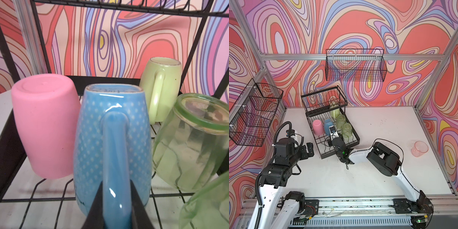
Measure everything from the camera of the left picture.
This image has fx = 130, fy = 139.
How far from the tips of my gripper is the opaque pink tumbler near (43, 127) in millimeters? Answer in JSON.
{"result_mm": 82}

Report the depth value at the yellow-green mug near (163, 87). Give it in millimeters. Answer in JSON.
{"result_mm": 222}

side-to-side offset of the yellow-green mug near (163, 87) from fingertips
Give it in millimeters. Answer in JSON. Count left as positive.
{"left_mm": -87}

